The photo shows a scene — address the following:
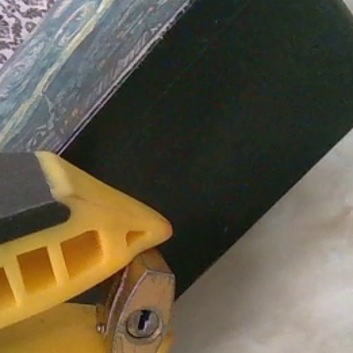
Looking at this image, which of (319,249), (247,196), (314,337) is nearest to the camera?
(314,337)

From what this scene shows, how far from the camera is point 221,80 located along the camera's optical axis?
19.1cm

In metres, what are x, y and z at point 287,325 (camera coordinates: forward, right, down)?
(0.184, 0.038, 0.051)

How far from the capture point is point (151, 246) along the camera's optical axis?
13.5cm

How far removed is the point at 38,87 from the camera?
245 mm

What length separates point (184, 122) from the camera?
0.633 ft

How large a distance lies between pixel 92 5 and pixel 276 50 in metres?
0.11

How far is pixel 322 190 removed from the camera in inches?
8.30

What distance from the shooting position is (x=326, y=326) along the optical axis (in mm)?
173

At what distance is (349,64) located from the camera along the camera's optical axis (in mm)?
207

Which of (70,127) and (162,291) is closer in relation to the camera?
(162,291)

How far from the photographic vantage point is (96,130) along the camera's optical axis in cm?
18.2

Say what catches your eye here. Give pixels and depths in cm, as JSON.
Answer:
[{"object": "keyway", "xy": [145, 323], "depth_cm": 13.4}, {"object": "painted tin box", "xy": [226, 96], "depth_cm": 19.4}]

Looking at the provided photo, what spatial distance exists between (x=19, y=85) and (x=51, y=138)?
9.5 cm

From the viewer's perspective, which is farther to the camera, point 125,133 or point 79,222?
point 125,133

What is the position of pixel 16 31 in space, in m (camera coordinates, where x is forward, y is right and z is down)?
(0.574, -0.173, -0.156)

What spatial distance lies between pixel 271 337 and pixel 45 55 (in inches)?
6.87
